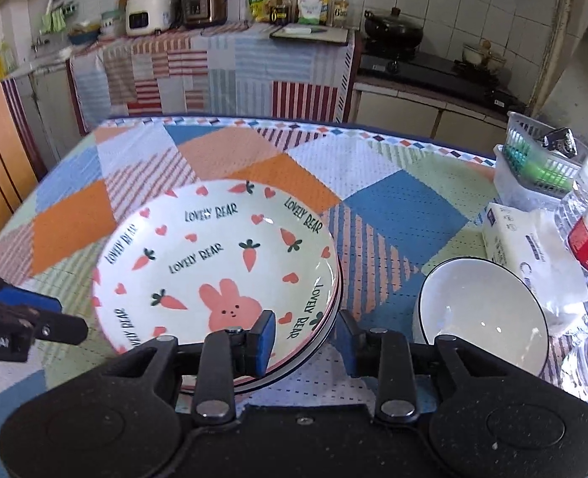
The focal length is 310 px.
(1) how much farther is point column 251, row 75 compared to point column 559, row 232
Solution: 817 mm
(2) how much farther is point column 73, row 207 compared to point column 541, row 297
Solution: 131 mm
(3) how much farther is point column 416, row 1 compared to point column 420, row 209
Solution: 691 mm
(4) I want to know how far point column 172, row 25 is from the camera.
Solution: 1175 mm
